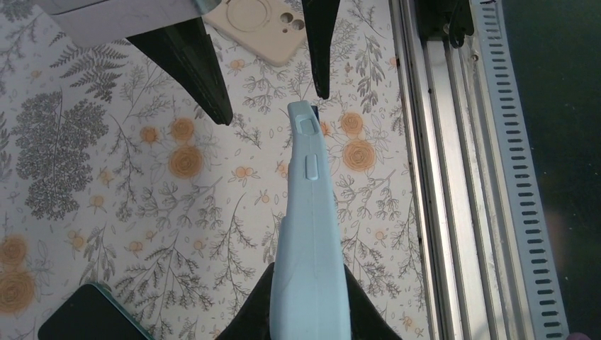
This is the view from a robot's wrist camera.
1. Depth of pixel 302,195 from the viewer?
Approx. 82 mm
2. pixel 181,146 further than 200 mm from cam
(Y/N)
Y
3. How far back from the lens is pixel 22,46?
Approx. 375 mm
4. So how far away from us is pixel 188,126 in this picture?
Approx. 364 mm
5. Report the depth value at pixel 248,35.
Approx. 382 mm
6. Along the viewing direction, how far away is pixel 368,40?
Approx. 400 mm
